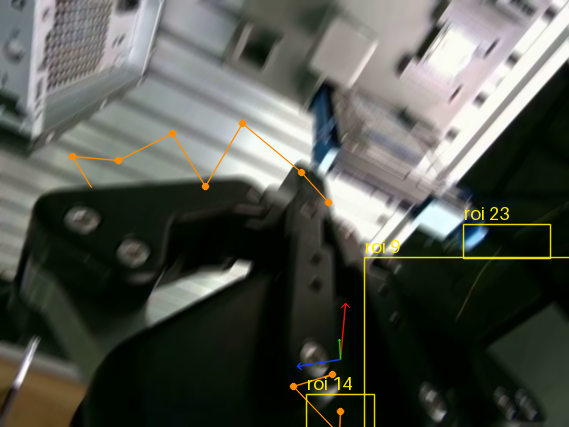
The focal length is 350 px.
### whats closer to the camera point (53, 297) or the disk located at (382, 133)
point (53, 297)

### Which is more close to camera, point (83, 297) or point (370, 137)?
point (83, 297)

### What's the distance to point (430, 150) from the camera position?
0.284 metres

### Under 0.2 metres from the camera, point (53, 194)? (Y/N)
Y

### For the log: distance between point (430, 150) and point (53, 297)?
0.278 metres

